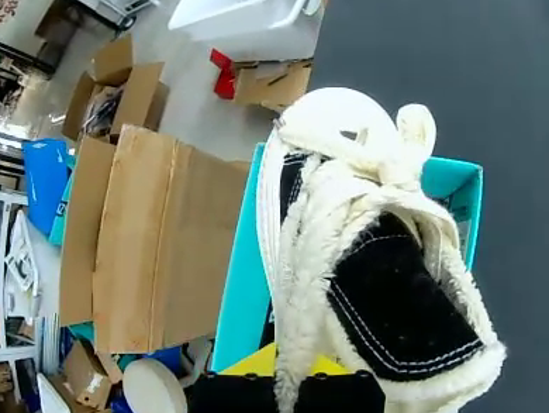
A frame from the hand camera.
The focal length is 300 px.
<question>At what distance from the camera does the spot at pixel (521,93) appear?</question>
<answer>I'd estimate 30.5 cm.</answer>
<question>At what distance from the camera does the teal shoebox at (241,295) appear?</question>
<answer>I'd estimate 30.3 cm.</answer>
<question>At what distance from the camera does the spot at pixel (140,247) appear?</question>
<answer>I'd estimate 55.7 cm.</answer>
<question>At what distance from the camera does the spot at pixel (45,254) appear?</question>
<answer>I'd estimate 87.0 cm.</answer>
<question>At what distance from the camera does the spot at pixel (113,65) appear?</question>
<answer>I'd estimate 155.8 cm.</answer>
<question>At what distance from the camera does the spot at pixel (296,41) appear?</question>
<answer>I'd estimate 80.8 cm.</answer>
